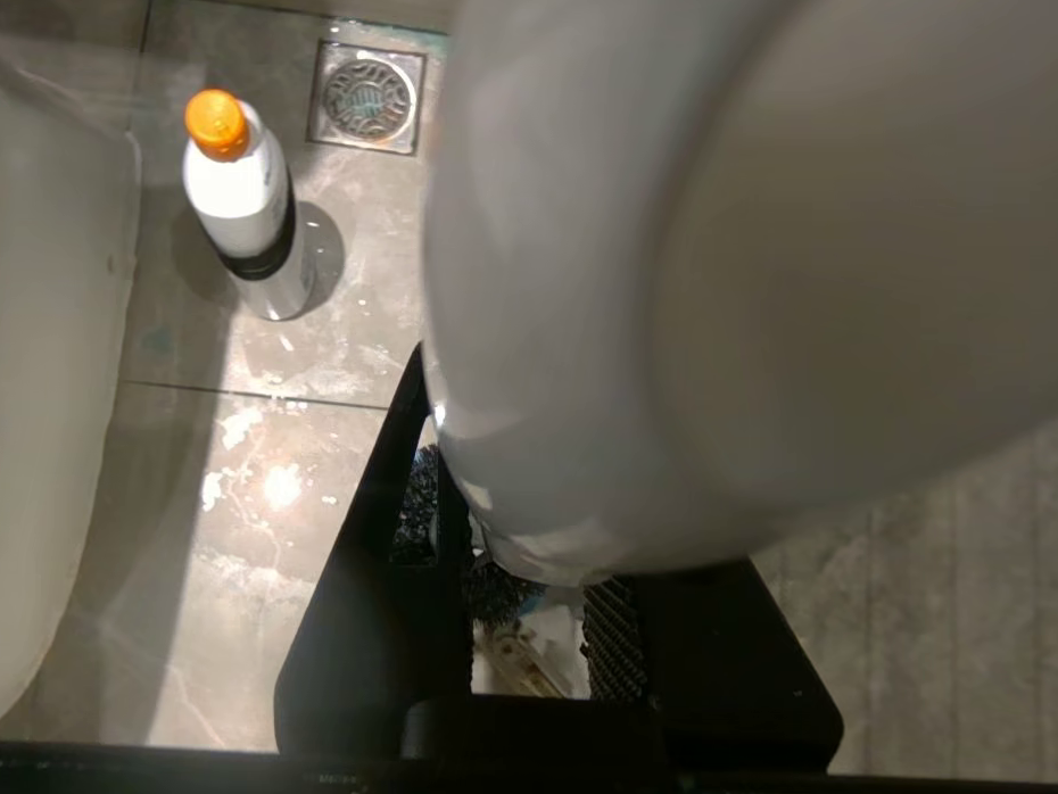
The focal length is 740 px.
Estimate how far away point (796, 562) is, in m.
0.646
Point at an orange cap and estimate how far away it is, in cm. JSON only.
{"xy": [215, 123], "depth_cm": 38.3}
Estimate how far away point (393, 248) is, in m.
0.663
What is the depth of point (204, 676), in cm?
59.5
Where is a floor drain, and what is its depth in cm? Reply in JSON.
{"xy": [369, 92], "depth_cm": 67.7}
